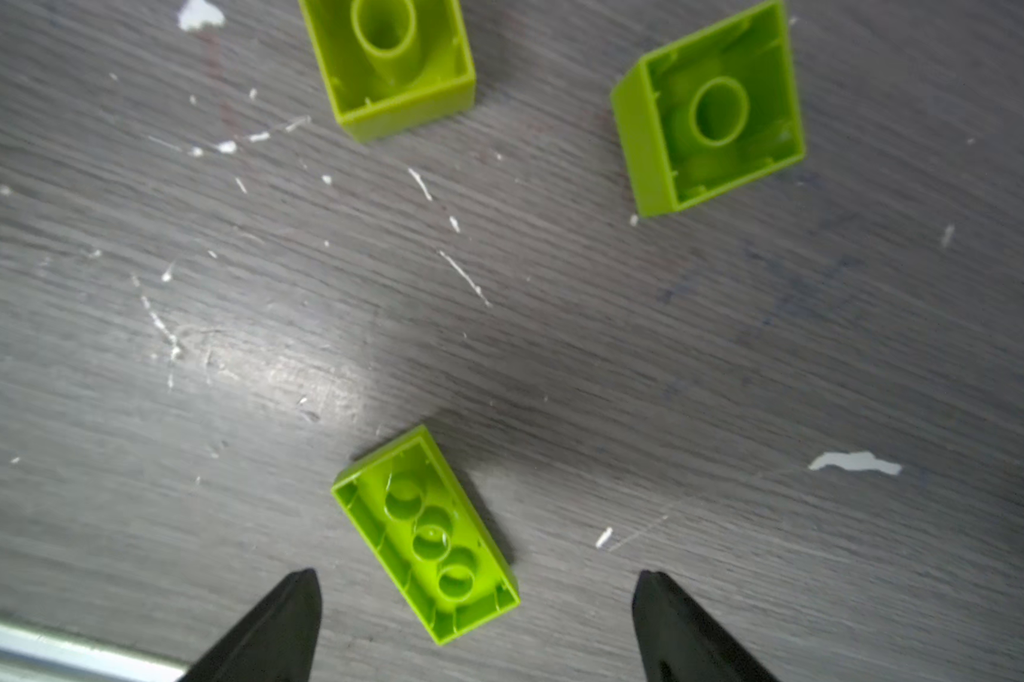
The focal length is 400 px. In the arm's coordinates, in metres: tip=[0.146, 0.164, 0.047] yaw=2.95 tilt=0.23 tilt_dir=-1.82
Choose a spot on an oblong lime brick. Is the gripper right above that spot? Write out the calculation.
Oblong lime brick: pixel (426, 538)
Going straight down, the gripper lands at: (487, 492)
Offset right in the image ≈ -0.020 m
Offset up in the image ≈ -0.011 m
Image right, in the arm's axes = (cos(yaw), sin(yaw)) = (cos(2.95), sin(2.95)) = (-0.982, 0.190)
Image up, in the arm's axes = (-sin(yaw), cos(yaw)) = (-0.190, -0.982)
Move = offset right × image right + offset up × image up = -0.020 × (-0.982, 0.190) + (-0.011) × (-0.190, -0.982) = (0.022, 0.007) m
Target = tip + move = (0.146, 0.164) + (0.022, 0.007) = (0.168, 0.171) m
Length of the move = √(0.022² + 0.007²) = 0.023 m
Lined up (within 0.02 m)? 0.023 ≥ 0.02, so no
